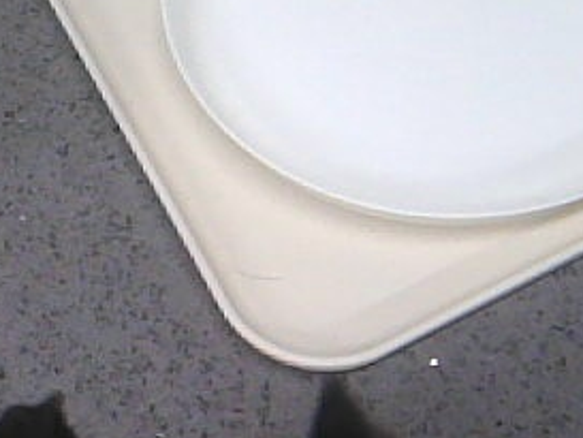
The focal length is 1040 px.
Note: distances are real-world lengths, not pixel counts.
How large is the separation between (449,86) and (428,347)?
90 millimetres

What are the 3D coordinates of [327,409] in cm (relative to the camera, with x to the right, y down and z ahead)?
(0.4, 2.1, 11.8)

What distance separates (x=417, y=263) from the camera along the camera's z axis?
1.041ft

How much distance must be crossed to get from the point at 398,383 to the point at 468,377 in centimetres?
2.0

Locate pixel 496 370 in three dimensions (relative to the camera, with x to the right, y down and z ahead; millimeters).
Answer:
(57, 43, 302)

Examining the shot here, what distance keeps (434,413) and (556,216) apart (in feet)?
0.24

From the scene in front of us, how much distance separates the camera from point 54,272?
1.047 feet

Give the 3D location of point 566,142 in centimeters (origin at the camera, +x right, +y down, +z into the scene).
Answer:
(8.4, -2.4, 33.5)

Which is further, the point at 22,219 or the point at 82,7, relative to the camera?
the point at 82,7

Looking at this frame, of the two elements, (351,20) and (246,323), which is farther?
(351,20)

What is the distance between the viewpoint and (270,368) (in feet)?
0.99

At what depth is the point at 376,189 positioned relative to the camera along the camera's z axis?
326 millimetres

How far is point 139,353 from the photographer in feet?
1.00

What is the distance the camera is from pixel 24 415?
110 mm

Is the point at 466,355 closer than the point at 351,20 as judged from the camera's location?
Yes

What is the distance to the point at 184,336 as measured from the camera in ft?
1.01

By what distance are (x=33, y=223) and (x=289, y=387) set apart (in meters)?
0.10

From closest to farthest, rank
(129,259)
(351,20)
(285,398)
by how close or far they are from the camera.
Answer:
(285,398) → (129,259) → (351,20)

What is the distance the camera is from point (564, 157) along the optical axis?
332 mm

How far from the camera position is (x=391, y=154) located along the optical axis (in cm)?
33.4

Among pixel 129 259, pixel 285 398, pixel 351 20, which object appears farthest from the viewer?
pixel 351 20

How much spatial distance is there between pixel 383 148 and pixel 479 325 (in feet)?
0.21

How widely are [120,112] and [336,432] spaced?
23.4 centimetres
